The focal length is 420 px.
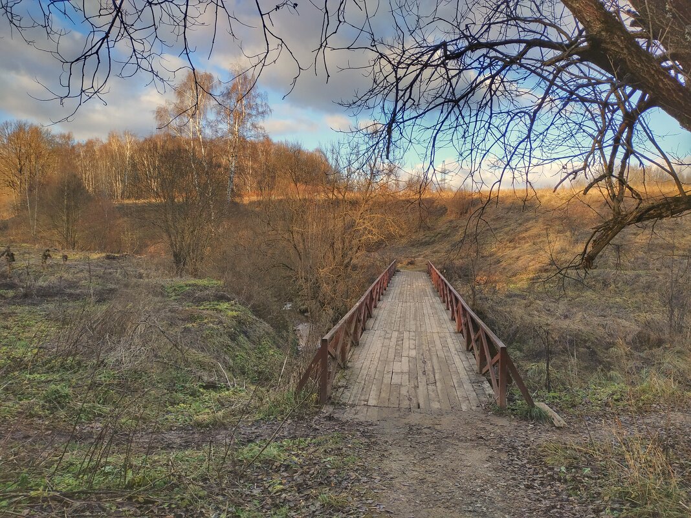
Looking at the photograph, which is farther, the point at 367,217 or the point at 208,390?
the point at 367,217

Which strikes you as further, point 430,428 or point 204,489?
point 430,428

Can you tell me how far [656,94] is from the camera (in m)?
2.61

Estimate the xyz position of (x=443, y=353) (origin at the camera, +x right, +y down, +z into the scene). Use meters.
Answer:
(1.97, 1.90, 8.41)

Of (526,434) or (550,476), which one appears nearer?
(550,476)

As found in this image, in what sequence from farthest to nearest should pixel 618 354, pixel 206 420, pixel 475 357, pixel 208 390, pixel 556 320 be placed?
pixel 556 320 > pixel 618 354 > pixel 475 357 > pixel 208 390 > pixel 206 420

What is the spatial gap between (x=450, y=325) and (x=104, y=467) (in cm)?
956

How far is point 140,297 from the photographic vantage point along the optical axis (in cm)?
944

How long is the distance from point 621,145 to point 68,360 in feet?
22.7

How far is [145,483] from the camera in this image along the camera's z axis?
2840 millimetres

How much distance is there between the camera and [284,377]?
225 inches

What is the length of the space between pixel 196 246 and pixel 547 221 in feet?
84.1

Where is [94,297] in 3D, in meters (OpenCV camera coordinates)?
(-5.64, 0.87, 9.40)

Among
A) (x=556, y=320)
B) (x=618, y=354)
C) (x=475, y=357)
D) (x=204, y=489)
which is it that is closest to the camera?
(x=204, y=489)

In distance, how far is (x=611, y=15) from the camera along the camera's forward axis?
2600 mm

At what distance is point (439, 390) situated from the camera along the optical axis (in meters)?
6.26

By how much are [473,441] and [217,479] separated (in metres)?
2.73

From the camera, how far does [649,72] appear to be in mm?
2541

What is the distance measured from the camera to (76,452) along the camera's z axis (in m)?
3.18

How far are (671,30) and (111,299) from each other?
10.4 meters

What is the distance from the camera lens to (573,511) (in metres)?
3.05

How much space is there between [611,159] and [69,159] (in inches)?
1791

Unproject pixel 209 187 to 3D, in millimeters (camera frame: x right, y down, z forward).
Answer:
(-5138, -2685, 15797)
